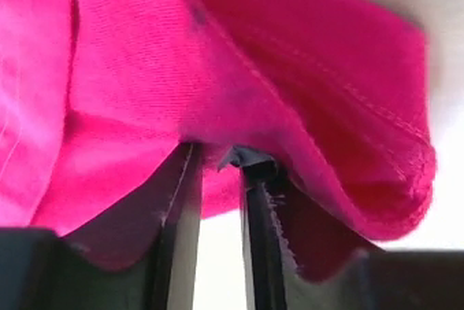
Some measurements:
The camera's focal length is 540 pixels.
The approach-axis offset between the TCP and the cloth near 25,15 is 0.020 m.
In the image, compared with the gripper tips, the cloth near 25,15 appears higher.
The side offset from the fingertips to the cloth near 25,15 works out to 0.050 m left.
